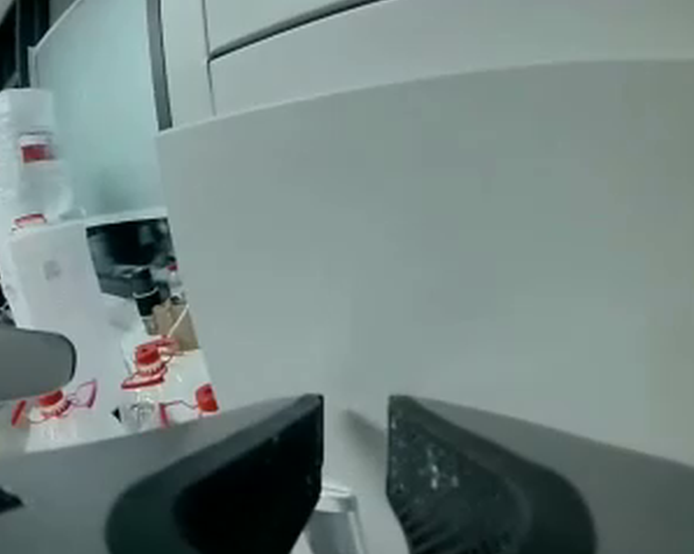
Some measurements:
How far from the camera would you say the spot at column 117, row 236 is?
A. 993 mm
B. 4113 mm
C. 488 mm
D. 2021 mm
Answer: D
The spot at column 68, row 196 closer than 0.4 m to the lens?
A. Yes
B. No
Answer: B
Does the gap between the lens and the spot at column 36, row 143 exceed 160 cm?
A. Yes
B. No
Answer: B
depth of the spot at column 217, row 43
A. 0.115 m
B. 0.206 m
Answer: A
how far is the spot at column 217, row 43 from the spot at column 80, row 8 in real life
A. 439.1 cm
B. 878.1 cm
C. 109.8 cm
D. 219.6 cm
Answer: D
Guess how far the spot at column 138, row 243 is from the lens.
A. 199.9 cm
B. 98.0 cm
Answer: A
